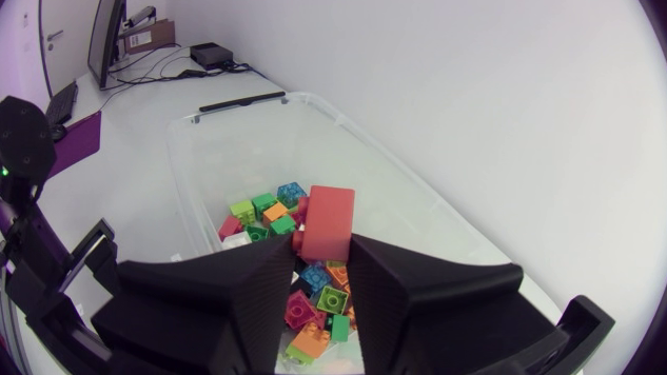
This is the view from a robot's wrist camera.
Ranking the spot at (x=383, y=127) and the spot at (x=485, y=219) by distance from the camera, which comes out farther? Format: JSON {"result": "spot at (x=383, y=127)"}
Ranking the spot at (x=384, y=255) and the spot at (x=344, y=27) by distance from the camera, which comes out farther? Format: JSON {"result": "spot at (x=344, y=27)"}
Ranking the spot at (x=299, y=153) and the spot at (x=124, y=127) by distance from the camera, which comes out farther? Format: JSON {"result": "spot at (x=124, y=127)"}
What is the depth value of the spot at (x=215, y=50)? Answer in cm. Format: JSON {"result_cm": 74.5}
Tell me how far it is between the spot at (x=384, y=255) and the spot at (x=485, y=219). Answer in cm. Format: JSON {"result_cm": 47.5}
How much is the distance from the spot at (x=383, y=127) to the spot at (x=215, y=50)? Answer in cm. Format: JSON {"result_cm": 73.4}
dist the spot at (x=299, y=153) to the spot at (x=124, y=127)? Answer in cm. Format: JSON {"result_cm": 50.8}
